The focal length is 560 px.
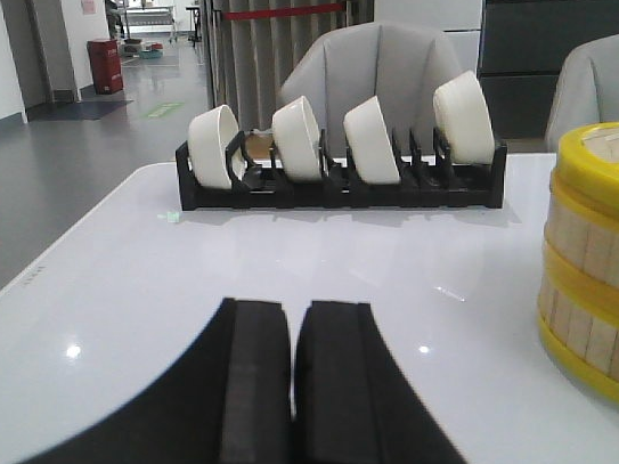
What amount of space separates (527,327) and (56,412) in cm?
35.9

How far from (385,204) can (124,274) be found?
32.4cm

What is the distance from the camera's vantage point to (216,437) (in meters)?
0.075

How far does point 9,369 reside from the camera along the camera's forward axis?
42.8 centimetres

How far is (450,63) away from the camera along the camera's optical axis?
1.439m

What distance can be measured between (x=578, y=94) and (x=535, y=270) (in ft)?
1.947

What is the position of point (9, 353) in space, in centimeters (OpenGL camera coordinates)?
(-23.9, -9.7, -44.6)

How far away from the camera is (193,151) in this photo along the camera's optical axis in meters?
0.699

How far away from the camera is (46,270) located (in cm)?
58.0

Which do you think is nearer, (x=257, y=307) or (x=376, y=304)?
(x=257, y=307)

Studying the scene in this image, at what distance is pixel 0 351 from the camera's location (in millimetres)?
450

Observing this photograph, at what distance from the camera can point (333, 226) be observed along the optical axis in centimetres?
66.3

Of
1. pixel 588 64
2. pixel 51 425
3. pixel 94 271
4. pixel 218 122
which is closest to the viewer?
pixel 51 425

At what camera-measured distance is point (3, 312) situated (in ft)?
1.658

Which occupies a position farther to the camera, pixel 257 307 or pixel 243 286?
pixel 243 286

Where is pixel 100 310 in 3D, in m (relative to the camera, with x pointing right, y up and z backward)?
(-0.188, -0.071, -0.503)

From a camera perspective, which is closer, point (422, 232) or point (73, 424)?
point (73, 424)

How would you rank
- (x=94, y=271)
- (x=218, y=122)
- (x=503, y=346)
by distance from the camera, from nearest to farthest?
(x=503, y=346), (x=94, y=271), (x=218, y=122)

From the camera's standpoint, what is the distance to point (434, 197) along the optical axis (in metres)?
0.695

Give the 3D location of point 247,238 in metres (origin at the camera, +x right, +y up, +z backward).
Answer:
(-0.070, -0.008, -0.636)

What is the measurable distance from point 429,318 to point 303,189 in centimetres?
28.8

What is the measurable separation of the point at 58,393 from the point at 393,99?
129.5 cm

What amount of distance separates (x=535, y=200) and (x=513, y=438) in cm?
43.3
